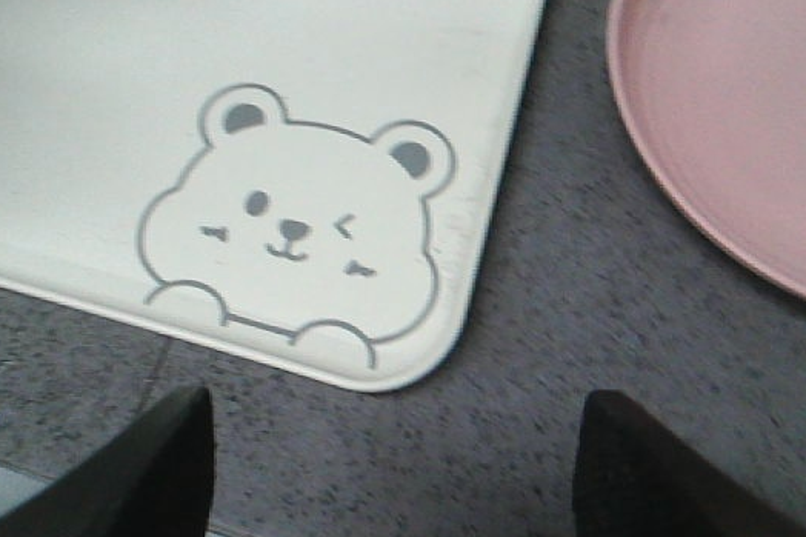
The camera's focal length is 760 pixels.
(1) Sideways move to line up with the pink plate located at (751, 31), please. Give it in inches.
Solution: 5.7 right
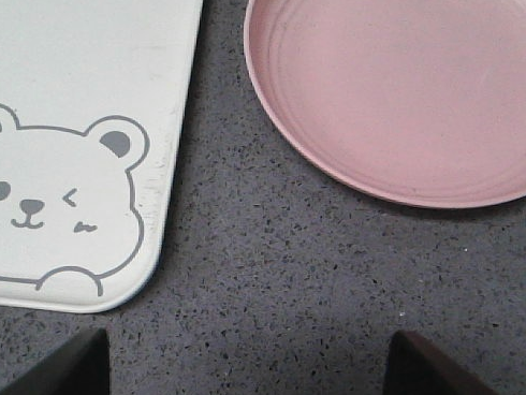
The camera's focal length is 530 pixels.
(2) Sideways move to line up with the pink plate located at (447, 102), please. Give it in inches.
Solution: 4.5 right
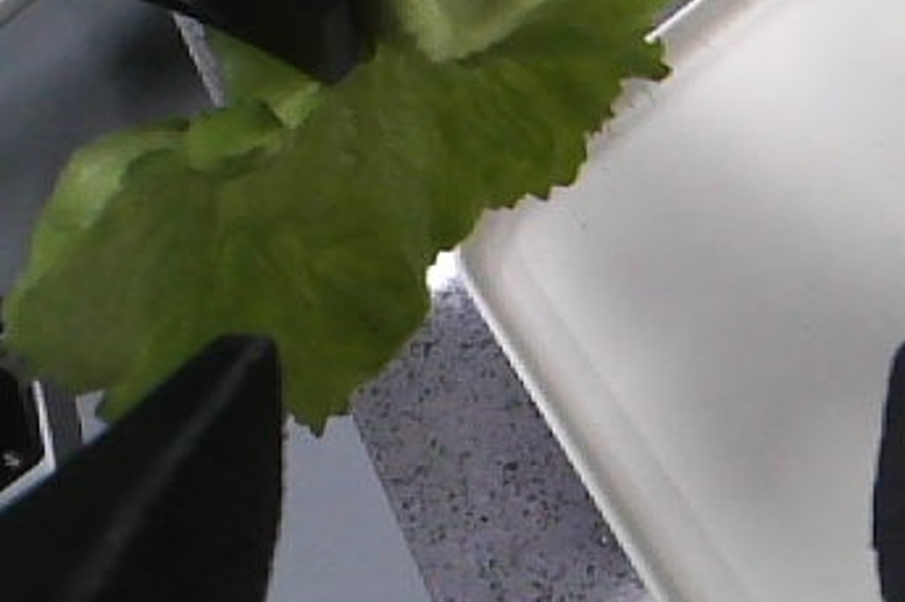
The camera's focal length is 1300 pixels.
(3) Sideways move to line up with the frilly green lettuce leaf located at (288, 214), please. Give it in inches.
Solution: 1.9 left
